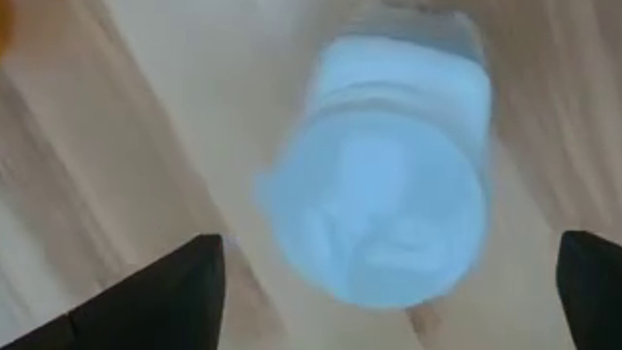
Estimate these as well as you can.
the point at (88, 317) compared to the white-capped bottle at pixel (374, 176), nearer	point at (88, 317)
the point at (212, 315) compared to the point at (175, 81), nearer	point at (212, 315)
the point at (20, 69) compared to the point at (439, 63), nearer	point at (439, 63)
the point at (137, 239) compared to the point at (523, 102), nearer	point at (523, 102)
